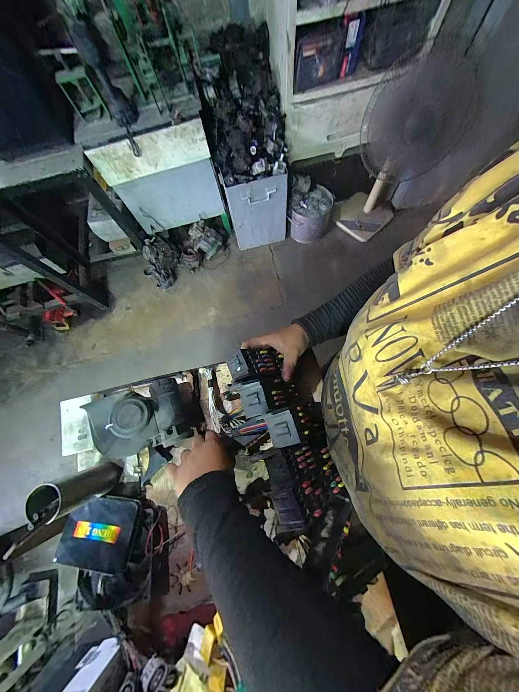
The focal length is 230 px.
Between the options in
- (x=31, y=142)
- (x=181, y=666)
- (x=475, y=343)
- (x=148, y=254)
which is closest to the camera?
(x=475, y=343)

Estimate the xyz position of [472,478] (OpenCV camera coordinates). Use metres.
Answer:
(0.127, 0.079, 0.139)

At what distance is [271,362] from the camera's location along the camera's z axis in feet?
1.194

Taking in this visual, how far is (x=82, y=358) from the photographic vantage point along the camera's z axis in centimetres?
143.3

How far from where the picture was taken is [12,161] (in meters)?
0.994

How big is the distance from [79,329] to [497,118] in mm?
2507

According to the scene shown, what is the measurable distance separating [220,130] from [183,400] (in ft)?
3.904

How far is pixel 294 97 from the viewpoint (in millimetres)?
963

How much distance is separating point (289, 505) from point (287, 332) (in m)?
0.245

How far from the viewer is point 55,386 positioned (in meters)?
1.347

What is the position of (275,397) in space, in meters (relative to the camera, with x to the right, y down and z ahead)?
(0.023, 0.072, 0.326)

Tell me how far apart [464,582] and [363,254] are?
156.5 centimetres

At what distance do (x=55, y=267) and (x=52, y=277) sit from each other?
23.5cm

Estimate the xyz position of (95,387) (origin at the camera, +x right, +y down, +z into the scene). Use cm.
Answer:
(-95.4, 24.2, 135.8)

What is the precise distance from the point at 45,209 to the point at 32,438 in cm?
120.1

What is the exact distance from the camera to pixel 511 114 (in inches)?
43.72

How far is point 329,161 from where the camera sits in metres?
1.258

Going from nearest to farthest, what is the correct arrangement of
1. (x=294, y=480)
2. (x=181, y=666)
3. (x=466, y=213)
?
(x=466, y=213) < (x=294, y=480) < (x=181, y=666)

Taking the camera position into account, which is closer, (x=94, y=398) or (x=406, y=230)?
(x=94, y=398)

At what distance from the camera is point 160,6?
0.774 m

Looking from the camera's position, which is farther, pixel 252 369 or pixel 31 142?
pixel 31 142

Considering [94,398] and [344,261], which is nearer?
[94,398]

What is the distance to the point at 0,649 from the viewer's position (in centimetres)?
91.9
